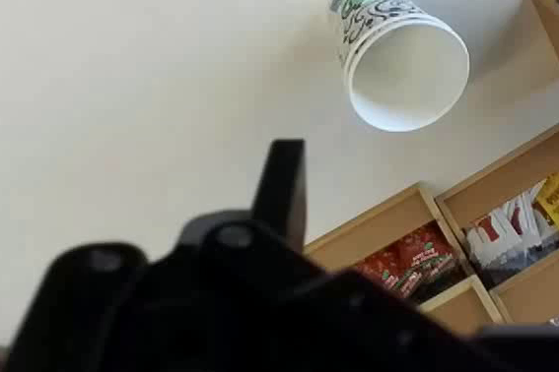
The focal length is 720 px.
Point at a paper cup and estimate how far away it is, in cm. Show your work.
Location: (402, 54)
Edge pixels: (332, 23), (452, 104)
Span in the image = sqrt((452 - 332)^2 + (104 - 23)^2) = 145 px
Physical span: about 10.8 cm
Depth = focal length * physical span / span in the image = 720 * 10.8 / 145 = 53.6 cm
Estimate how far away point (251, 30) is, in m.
0.58
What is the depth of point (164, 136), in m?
0.61
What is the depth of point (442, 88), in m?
0.51
